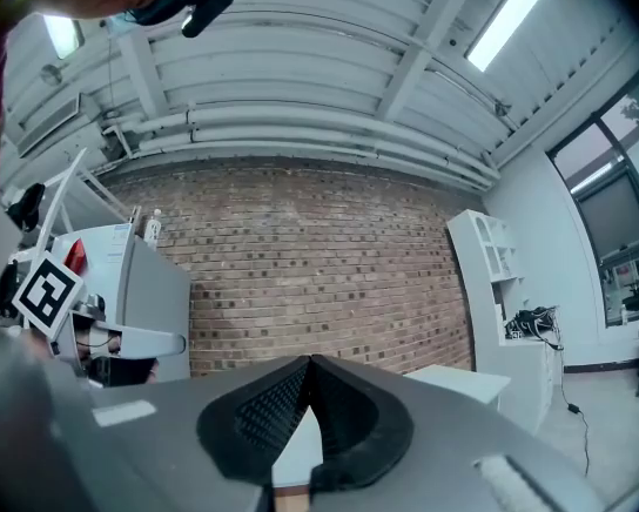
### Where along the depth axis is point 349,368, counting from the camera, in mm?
About 88 millimeters from the camera.

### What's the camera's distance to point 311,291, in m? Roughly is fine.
1.06 meters.

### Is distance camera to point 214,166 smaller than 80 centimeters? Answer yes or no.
No.

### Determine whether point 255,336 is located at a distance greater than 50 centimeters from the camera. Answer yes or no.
Yes.

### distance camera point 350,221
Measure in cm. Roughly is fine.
It's roughly 131 centimeters from the lens.

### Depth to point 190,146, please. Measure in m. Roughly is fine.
Maybe 1.06 meters.

